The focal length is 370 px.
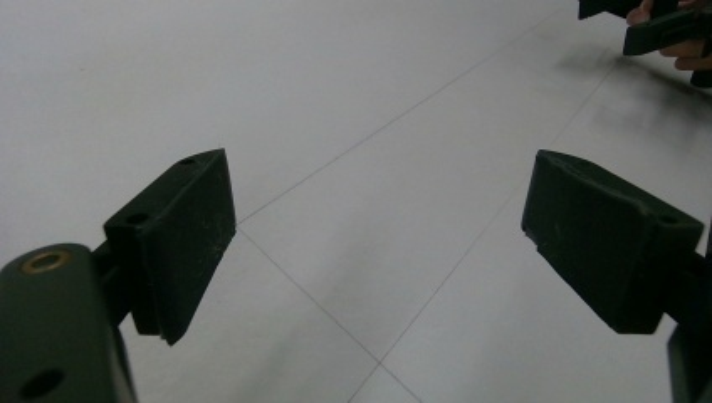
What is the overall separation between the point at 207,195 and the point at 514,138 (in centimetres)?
23.8

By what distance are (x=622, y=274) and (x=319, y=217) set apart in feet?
0.447

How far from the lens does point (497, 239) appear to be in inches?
7.93

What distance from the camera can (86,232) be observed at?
15.8 cm

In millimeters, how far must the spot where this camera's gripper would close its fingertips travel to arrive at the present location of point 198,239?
49

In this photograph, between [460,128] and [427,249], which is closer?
[427,249]

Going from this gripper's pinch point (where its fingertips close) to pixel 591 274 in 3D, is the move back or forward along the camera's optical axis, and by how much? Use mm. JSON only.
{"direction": "back", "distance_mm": 29}

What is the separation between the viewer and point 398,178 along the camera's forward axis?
216 mm

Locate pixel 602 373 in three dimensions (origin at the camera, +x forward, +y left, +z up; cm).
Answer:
(16.3, -11.1, -7.7)

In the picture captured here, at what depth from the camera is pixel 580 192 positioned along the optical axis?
3.21 inches

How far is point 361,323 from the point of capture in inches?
6.17

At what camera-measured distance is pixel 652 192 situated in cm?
25.5

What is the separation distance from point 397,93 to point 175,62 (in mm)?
158

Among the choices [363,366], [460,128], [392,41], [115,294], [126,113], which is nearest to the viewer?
[115,294]

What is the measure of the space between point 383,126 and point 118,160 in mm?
155

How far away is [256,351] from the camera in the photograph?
0.142 metres

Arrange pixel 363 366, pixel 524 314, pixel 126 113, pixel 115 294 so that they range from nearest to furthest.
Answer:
pixel 115 294 < pixel 363 366 < pixel 524 314 < pixel 126 113

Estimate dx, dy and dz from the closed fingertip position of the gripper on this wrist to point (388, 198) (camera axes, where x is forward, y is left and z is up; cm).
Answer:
(9.7, -1.4, -0.3)

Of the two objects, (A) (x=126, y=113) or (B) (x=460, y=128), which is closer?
(A) (x=126, y=113)

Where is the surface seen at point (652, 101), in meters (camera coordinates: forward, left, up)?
(0.346, -0.284, 0.096)

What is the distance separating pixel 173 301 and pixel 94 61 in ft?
0.785

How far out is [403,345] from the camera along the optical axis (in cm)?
15.4

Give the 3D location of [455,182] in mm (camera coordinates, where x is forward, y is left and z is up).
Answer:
(224, -62, 12)

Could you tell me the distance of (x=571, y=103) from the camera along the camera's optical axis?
12.39 inches

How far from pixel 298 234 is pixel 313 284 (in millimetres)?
28

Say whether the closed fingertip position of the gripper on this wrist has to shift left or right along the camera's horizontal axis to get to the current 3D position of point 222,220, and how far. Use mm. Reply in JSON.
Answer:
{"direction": "left", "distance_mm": 39}
